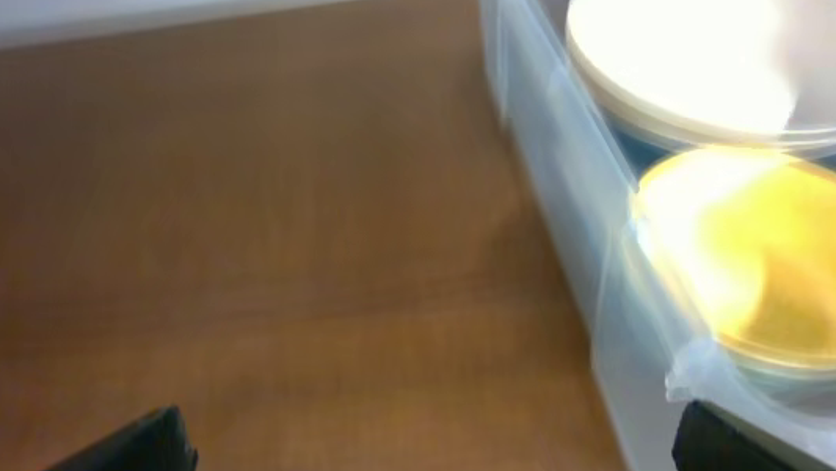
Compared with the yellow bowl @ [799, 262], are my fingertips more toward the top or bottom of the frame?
Bottom.
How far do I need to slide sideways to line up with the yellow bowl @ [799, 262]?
188 millimeters right.
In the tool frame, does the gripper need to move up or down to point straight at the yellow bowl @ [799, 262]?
Down.
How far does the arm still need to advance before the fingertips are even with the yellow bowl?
164 millimeters.
